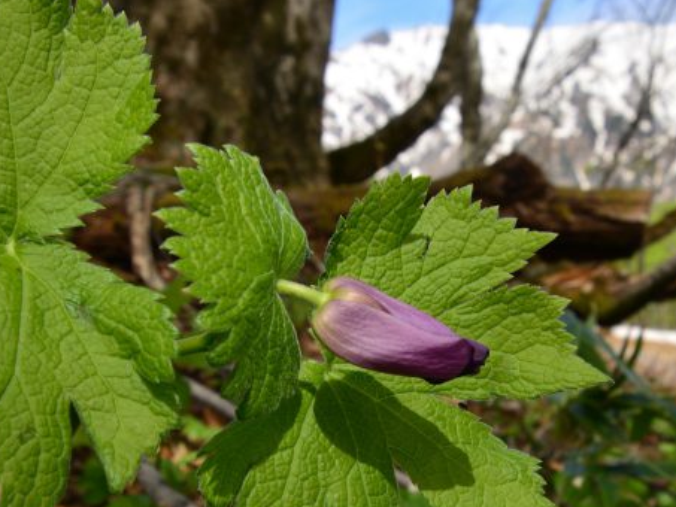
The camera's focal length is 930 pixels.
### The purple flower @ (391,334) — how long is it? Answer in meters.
I'd put the purple flower @ (391,334) at 0.047 meters.

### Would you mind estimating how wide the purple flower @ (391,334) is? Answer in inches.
The purple flower @ (391,334): about 0.8 inches.

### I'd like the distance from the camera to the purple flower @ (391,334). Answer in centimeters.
That's 25.2 centimeters.

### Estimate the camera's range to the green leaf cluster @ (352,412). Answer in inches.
Somewhere near 11.1 inches.

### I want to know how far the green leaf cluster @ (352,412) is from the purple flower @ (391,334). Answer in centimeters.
4.0 centimeters or so.

